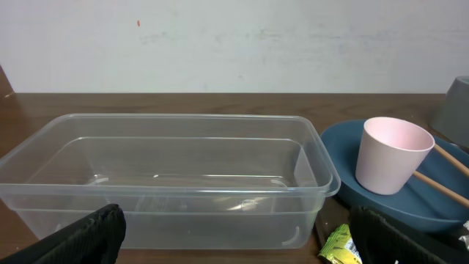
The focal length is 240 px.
How long would the pink cup near <383, 168> be if I held it up to a ruler?
(A) 3.9 inches (B) 2.1 inches
-> (A) 3.9 inches
Give me the range from the camera to the yellow-green snack wrapper near <339, 251>.
(A) 16.3 inches (B) 55.2 inches (C) 8.8 inches (D) 30.0 inches
-> (C) 8.8 inches
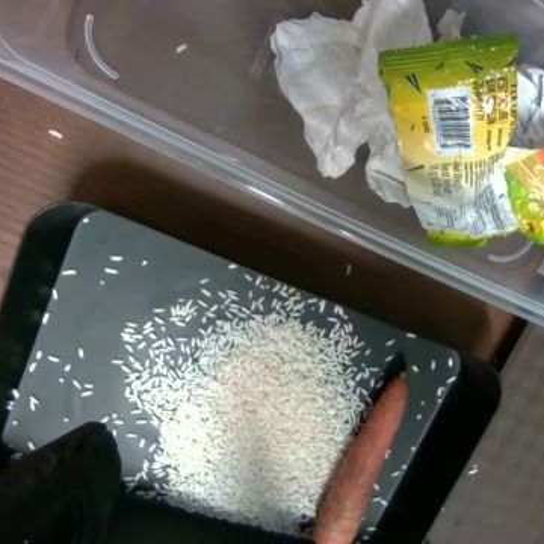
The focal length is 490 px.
Give me the range from the camera to the black tray near <76, 233>.
(A) 22.1 inches (B) 10.5 inches (C) 46.5 inches
-> (B) 10.5 inches
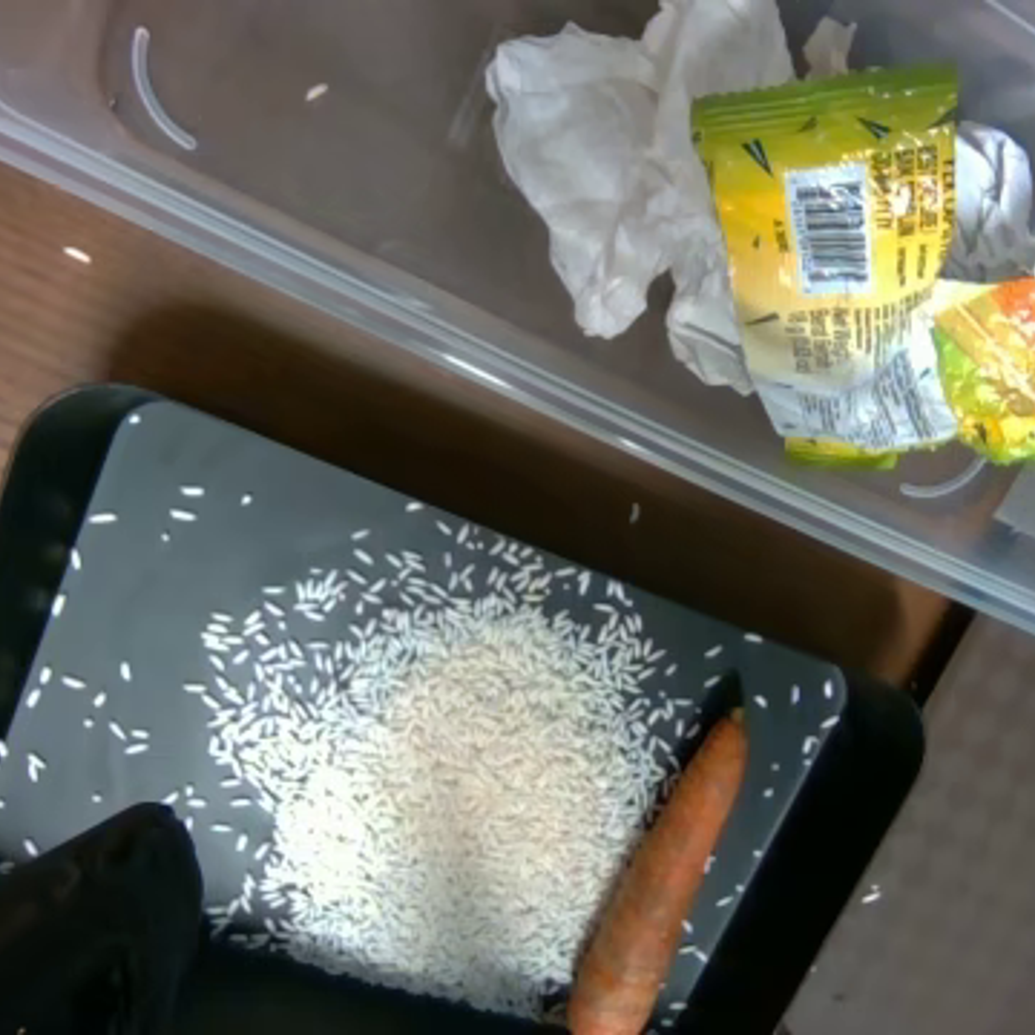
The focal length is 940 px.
Give me the range from the camera to the carrot near <628, 958>.
(A) 12.3 inches (B) 6.5 inches (C) 1.8 inches (D) 3.5 inches
-> (A) 12.3 inches
